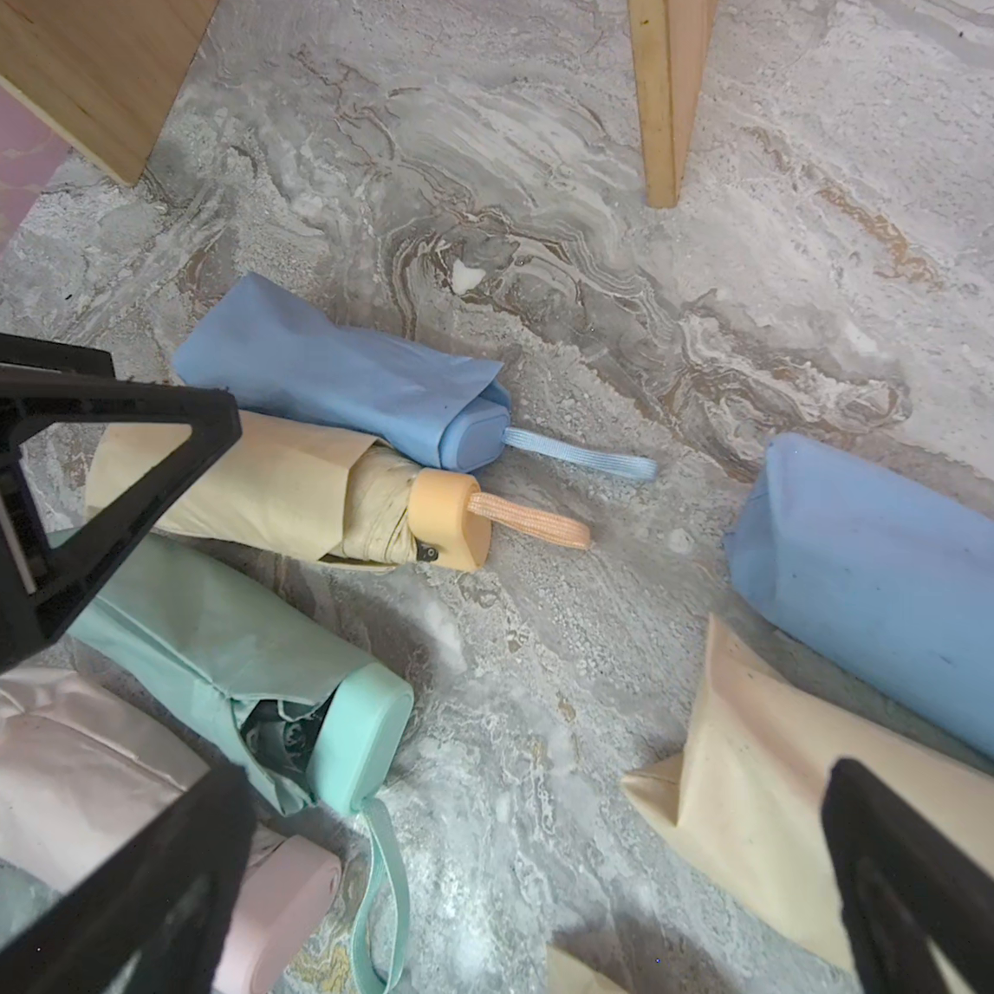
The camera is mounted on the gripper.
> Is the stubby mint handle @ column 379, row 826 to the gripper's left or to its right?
Left
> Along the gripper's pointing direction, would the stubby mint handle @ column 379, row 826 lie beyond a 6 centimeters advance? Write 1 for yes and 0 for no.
1
